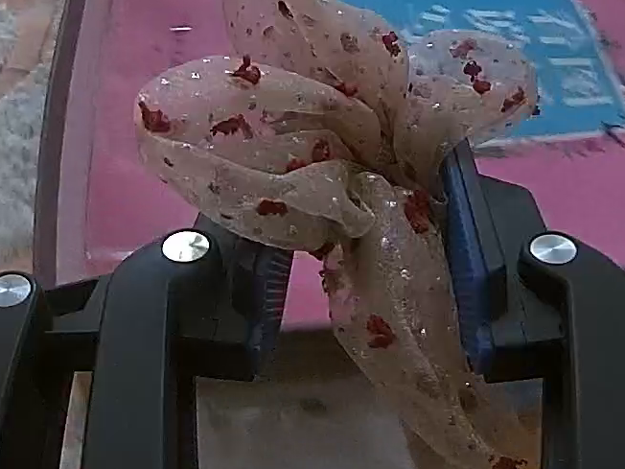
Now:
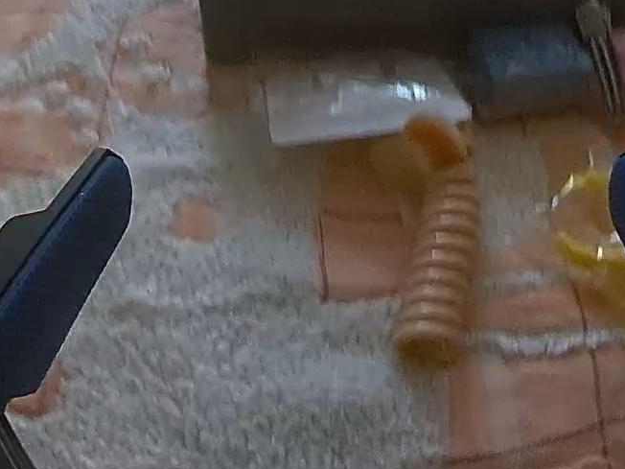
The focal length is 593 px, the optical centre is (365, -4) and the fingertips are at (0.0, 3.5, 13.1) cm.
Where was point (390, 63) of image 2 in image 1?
[316, 388]
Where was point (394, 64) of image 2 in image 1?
[321, 391]
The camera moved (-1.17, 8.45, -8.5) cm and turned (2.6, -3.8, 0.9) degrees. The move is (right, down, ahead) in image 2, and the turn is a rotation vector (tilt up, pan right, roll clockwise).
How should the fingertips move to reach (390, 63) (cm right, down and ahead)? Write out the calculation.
In image 1: (316, 388)
Lens distortion: too large to triangulate
Estimated depth: about 20.9 cm
Right of the camera = (x - centre x) * depth / focal length = (390 - 365) * 20.9 / 593 = 0.9 cm
Down from the camera = (y - centre y) * depth / focal length = (63 - (-4)) * 20.9 / 593 = 2.4 cm
Offset = (right, down, depth) - fingertips = (0.9, 2.4, 20.9) - (0.0, 3.5, 13.1) = (0.9, -1.1, 7.8) cm
Is that point where the fingertips would close? no
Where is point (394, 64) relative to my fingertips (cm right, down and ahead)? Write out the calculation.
In image 1: (321, 391)
Lens distortion: too large to triangulate
Estimated depth: about 20.8 cm
Right of the camera = (x - centre x) * depth / focal length = (394 - 365) * 20.8 / 593 = 1.0 cm
Down from the camera = (y - centre y) * depth / focal length = (64 - (-4)) * 20.8 / 593 = 2.4 cm
Offset = (right, down, depth) - fingertips = (1.0, 2.4, 20.8) - (0.0, 3.5, 13.1) = (1.0, -1.1, 7.7) cm
Is that point where the fingertips would close? no
